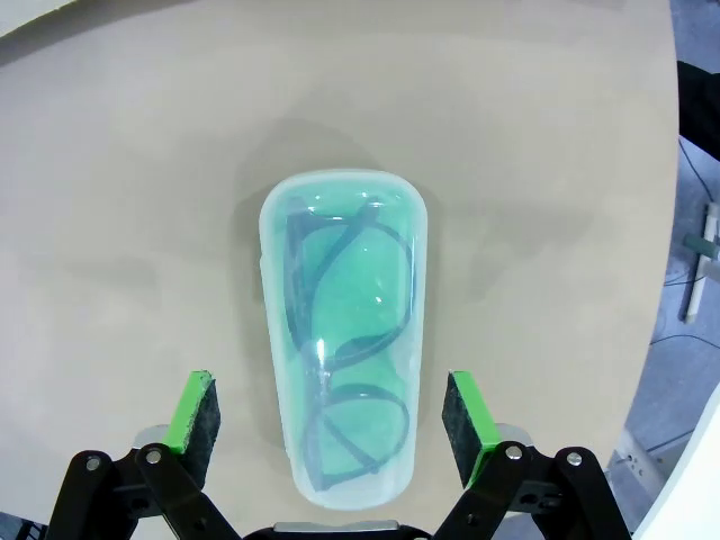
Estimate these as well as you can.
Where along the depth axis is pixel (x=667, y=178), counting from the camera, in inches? 6.7 in
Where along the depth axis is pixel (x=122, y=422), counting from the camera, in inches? 7.7 in
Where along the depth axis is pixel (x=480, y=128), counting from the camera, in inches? 6.1 in
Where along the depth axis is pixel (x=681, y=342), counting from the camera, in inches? 53.8 in
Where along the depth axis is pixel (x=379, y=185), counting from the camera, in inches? 5.7 in
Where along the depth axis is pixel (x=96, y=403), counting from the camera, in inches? 7.5 in
